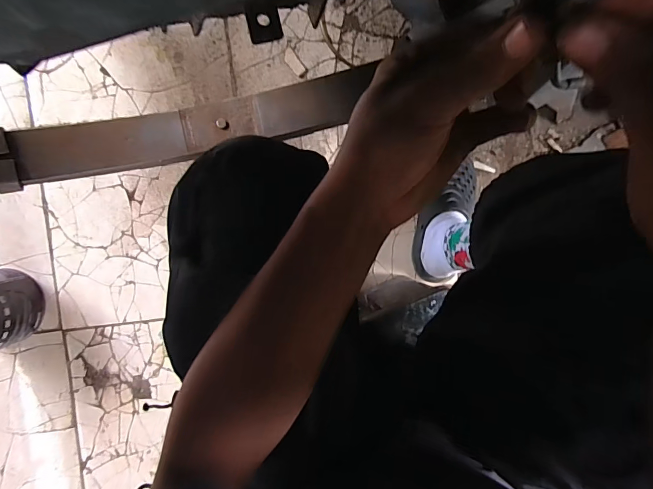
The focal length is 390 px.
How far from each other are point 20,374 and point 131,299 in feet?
0.815

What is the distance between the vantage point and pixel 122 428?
740 millimetres

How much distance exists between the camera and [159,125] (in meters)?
0.494

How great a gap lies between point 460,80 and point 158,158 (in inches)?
16.57

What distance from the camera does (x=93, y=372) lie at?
73.5cm

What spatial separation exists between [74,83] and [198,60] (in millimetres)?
244

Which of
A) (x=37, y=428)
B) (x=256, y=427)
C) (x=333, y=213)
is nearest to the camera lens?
(x=333, y=213)

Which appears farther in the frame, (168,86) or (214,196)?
(168,86)

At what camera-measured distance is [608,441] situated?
36.8 centimetres

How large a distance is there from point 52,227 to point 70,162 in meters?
0.349

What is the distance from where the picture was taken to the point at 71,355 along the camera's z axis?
28.64 inches

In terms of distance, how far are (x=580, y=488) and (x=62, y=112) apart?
94.4 cm

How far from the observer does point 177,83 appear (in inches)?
29.20

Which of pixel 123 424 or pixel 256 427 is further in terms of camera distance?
pixel 123 424

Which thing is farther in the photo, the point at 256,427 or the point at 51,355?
the point at 51,355

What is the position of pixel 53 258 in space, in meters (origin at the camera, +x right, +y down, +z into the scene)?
(-0.533, 0.027, 0.716)

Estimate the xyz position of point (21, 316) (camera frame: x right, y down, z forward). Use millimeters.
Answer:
(-538, 126, 640)

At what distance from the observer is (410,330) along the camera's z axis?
579 mm

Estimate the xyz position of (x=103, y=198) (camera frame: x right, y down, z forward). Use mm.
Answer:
(-445, -91, 739)

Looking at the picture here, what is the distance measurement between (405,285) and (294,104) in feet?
1.244

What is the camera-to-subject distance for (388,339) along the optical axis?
564 millimetres

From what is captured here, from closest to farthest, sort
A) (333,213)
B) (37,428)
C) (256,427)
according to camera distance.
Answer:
(333,213)
(256,427)
(37,428)

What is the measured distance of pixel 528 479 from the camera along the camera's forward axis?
389 mm
